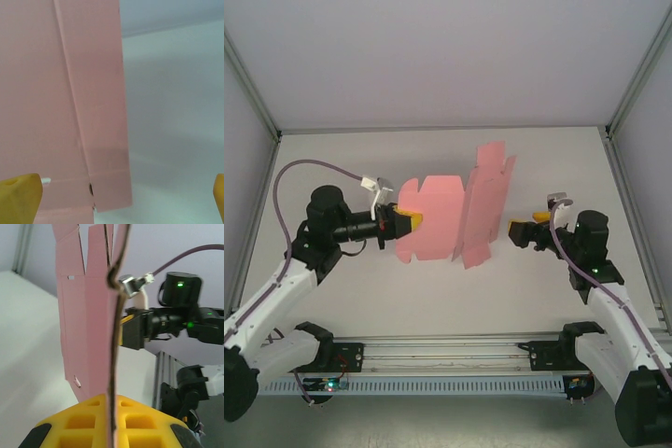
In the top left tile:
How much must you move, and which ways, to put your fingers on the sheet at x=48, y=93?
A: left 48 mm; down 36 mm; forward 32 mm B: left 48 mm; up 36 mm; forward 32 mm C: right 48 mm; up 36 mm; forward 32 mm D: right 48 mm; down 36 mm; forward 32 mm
B

